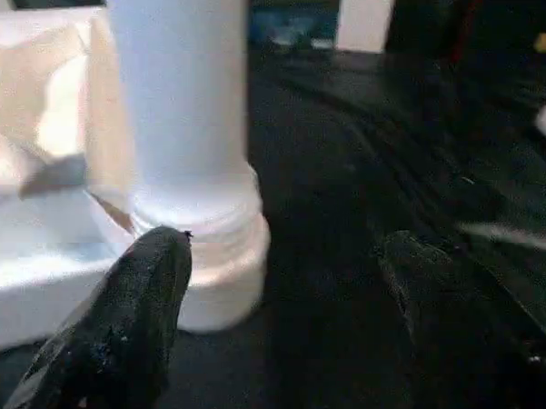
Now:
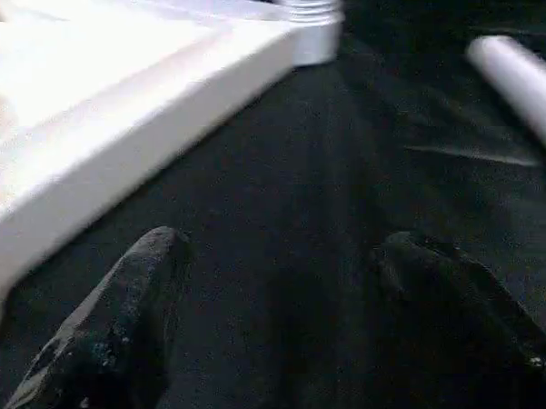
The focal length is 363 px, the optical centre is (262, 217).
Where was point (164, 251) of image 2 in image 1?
on the gripper
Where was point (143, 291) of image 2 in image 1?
on the gripper
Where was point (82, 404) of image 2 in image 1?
on the gripper
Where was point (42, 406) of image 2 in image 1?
on the gripper
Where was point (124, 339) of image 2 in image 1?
on the gripper
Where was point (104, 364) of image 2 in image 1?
on the gripper
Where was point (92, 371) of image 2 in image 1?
on the gripper
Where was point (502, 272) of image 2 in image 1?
out of view
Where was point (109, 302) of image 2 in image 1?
on the gripper
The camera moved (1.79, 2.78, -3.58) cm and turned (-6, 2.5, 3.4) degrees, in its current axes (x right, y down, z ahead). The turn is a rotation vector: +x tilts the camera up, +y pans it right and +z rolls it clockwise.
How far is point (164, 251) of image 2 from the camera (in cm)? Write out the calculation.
Same point in image 1: it moves with the camera, so can't triangulate
Depth ≈ 7.7 cm
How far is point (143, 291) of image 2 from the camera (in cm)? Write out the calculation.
Same point in image 1: it moves with the camera, so can't triangulate
Depth ≈ 6.5 cm
